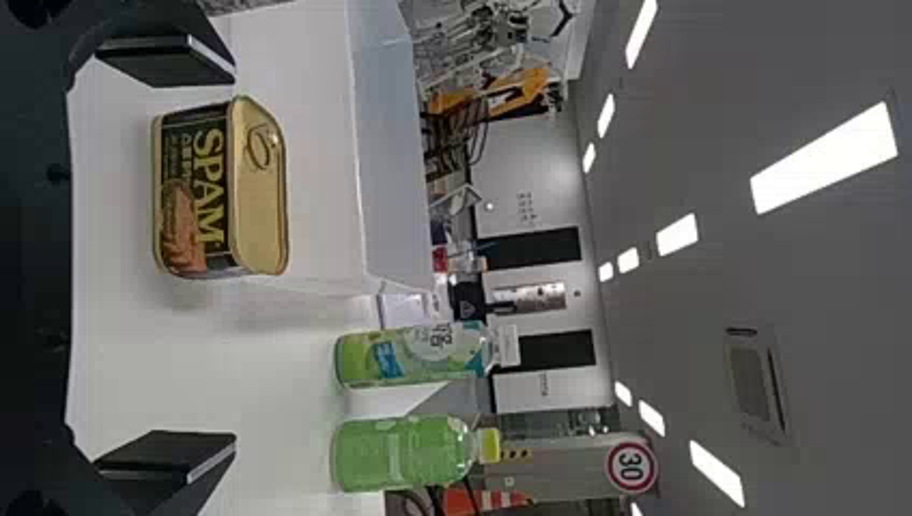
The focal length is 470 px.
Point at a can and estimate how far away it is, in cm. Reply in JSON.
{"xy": [220, 203], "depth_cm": 24.6}
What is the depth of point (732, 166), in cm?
357.2
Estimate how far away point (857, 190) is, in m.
2.41
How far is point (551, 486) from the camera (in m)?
6.90
